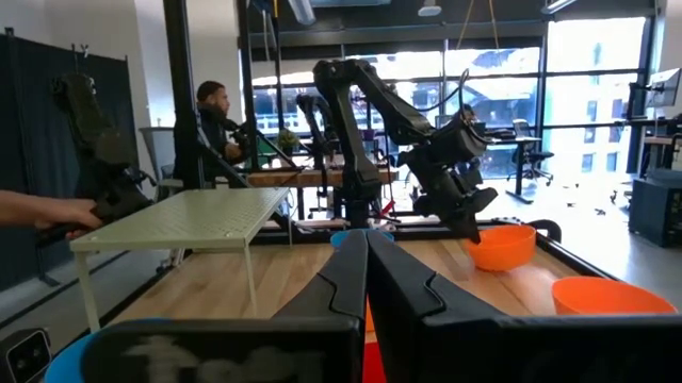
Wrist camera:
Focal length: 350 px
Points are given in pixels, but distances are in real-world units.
How far is point x=145, y=113 located from point x=30, y=138? Answer: 0.93 metres
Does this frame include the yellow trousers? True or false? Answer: false
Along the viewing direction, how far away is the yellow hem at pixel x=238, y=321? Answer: no yellow hem visible
Work out which of point x=588, y=309 and the bowl at pixel x=501, y=247 is closer to the camera. Answer: point x=588, y=309
